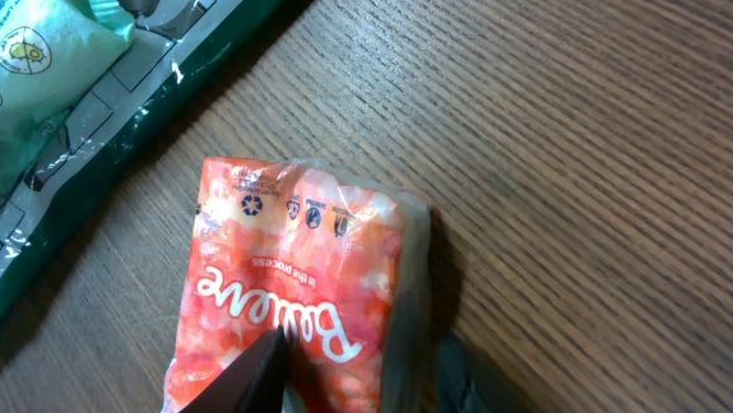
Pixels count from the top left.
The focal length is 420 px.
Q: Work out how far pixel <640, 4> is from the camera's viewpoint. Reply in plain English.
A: 9 cm, roughly.
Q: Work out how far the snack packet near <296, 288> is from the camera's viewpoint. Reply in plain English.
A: 9 cm, roughly.
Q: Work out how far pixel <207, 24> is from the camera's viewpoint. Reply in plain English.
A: 12 cm, roughly.
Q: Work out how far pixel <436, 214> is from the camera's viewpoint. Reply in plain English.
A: 10 cm, roughly.
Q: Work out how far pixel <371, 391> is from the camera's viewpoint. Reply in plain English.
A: 8 cm, roughly.
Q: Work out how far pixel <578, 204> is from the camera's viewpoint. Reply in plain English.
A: 9 cm, roughly.
